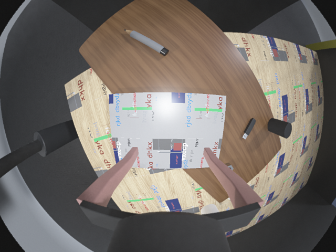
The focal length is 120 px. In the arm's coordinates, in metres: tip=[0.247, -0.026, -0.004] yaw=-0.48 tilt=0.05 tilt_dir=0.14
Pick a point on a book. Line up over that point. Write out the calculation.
Book: at (167, 127)
Going straight down, the gripper lands at: (169, 132)
Error right in the picture ≈ -0.003 m
Error up in the picture ≈ 0.008 m
Picture right, in the arm's axes = (cos(yaw), sin(yaw)) = (cos(-0.48), sin(-0.48)) = (0.887, -0.462)
Picture up, in the arm's axes = (-sin(yaw), cos(yaw)) = (0.462, 0.887)
Move = error right * picture right + error up * picture up = -0.003 * (0.887, -0.462) + 0.008 * (0.462, 0.887) = (0.001, 0.008) m
New position = tip + move = (0.247, -0.026) + (0.001, 0.008) = (0.248, -0.018) m
Distance to move = sqrt(0.001^2 + 0.008^2) = 0.008 m
Lined up to begin with (within 0.02 m)? 0.008 < 0.02, so yes
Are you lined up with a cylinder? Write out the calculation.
Cylinder: at (280, 127)
Going straight down, the gripper lands at: (169, 132)
Error right in the picture ≈ 0.260 m
Error up in the picture ≈ 0.016 m
Picture right, in the arm's axes = (cos(yaw), sin(yaw)) = (cos(-0.48), sin(-0.48)) = (0.887, -0.462)
Picture up, in the arm's axes = (-sin(yaw), cos(yaw)) = (0.462, 0.887)
Move = error right * picture right + error up * picture up = 0.260 * (0.887, -0.462) + 0.016 * (0.462, 0.887) = (0.238, -0.106) m
New position = tip + move = (0.247, -0.026) + (0.238, -0.106) = (0.485, -0.132) m
Distance to move = sqrt(0.238^2 + (-0.106)^2) = 0.261 m
Lined up (within 0.02 m)? 0.261 >= 0.02, so no
